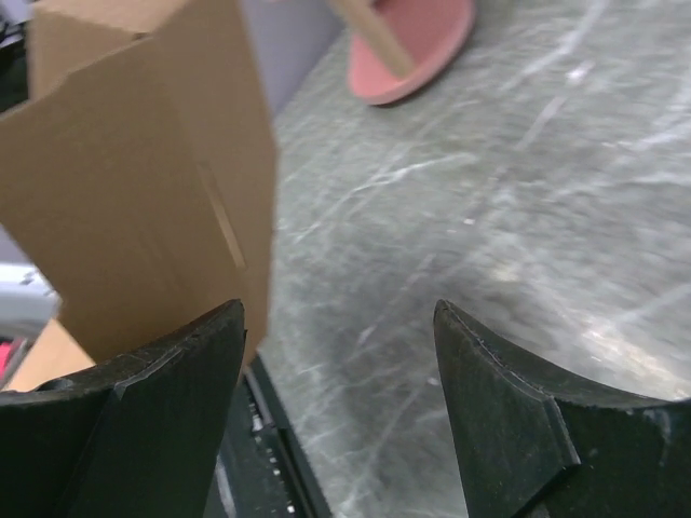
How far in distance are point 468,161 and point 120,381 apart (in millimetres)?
386

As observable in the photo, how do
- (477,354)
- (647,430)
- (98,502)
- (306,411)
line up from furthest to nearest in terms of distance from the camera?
1. (306,411)
2. (477,354)
3. (98,502)
4. (647,430)

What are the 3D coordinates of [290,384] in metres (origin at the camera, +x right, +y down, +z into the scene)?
(-0.064, 0.132, 0.437)

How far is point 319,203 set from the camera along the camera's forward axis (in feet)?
1.808

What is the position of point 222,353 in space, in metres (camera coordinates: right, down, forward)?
(-0.038, 0.028, 0.122)

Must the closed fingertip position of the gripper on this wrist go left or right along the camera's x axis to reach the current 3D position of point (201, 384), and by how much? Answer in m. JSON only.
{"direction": "left", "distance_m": 0.033}

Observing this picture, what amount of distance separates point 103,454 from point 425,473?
283 millimetres

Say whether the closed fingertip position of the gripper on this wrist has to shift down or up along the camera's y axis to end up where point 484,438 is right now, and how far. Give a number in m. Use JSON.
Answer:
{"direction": "down", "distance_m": 0.021}

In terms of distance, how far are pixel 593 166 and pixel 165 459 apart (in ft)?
1.126

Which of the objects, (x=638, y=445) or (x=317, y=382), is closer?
(x=638, y=445)

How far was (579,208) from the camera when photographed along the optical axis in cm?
31.5

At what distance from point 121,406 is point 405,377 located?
0.300 meters

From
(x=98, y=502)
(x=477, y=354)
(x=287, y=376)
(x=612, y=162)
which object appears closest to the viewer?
(x=98, y=502)

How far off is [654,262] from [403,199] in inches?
9.39

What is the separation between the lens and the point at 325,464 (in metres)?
0.364

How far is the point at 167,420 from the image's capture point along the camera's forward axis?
0.088 meters

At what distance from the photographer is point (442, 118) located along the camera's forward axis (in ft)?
1.527

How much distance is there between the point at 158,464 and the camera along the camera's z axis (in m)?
0.084

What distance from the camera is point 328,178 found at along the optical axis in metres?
0.564

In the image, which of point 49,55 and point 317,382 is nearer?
point 49,55

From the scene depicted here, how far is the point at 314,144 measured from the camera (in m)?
0.633

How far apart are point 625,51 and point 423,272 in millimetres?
249

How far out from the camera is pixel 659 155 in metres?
0.294

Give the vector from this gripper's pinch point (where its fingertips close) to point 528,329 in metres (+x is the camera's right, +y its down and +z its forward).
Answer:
(0.129, 0.033, 0.151)

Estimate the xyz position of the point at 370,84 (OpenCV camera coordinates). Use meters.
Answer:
(0.022, -0.219, 0.540)

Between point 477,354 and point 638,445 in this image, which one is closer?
point 638,445

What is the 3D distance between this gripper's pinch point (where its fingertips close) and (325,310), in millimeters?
306
